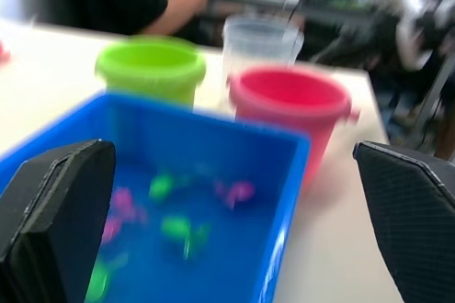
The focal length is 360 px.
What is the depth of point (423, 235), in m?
0.070
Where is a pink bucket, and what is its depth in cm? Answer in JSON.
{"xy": [299, 100], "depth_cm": 40.1}
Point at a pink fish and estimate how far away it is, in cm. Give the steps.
Pixel: (241, 192)
Edge pixels: (219, 195), (253, 195)
Apparent span = 253 - 219 = 34 px
True span ≈ 3.1 cm
Distance = focal length × true span / apparent span = 360 × 3.1 / 34 = 32.8 cm
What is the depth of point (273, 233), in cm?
21.4
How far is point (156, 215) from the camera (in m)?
0.304
